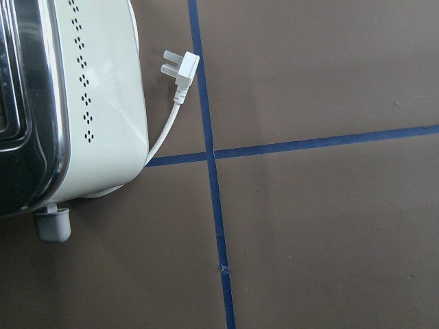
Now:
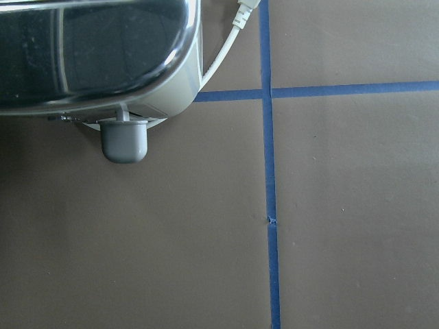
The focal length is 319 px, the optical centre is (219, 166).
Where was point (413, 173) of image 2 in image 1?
[357, 221]
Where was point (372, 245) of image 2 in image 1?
[321, 291]
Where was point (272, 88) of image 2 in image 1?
[215, 150]
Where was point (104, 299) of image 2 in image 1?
out of view
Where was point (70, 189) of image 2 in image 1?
[56, 243]
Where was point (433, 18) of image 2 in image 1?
[363, 73]
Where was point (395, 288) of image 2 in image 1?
out of view
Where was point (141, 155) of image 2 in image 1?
[65, 236]
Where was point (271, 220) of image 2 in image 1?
[223, 267]
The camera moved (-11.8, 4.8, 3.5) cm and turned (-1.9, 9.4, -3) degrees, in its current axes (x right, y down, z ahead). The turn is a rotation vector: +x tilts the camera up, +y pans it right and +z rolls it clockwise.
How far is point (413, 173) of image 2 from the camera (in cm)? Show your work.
In image 1: (357, 221)
Lens distortion: small
Corrected for the turn = (357, 221) rotated by (1.9, -9.4, 3) degrees = (295, 213)
Shift in x = 295 - 413 = -118 px
Pixels from centre = 295 - 219 = 76 px
Depth = (focal length * move right - pixels from centre * move ahead) / shift = (319 * (-11.8) - 76 * 3.5) / (-118) = (-3764.2 - 266) / (-118) = -4030.2 / (-118) = 34.2 cm
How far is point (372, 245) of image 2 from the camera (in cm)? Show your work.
In image 1: (321, 291)
Lens distortion: small
Corrected for the turn = (321, 291) rotated by (1.9, -9.4, 3) degrees = (259, 278)
Shift in x = 259 - 372 = -113 px
Pixels from centre = 259 - 219 = 40 px
Depth = (focal length * move right - pixels from centre * move ahead) / shift = (319 * (-11.8) - 40 * 3.5) / (-113) = (-3764.2 - 140) / (-113) = -3904.2 / (-113) = 34.6 cm
